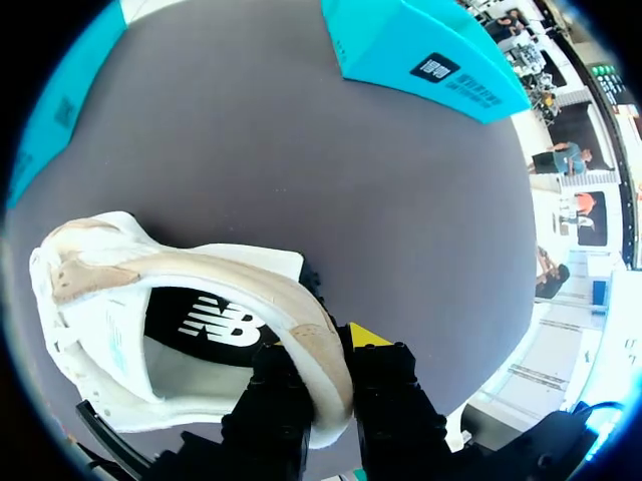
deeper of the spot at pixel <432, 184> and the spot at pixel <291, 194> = The spot at pixel <432, 184>
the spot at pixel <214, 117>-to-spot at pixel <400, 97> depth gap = 8.1 centimeters
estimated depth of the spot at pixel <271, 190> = 18.6 centimeters
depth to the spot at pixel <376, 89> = 22.6 centimeters
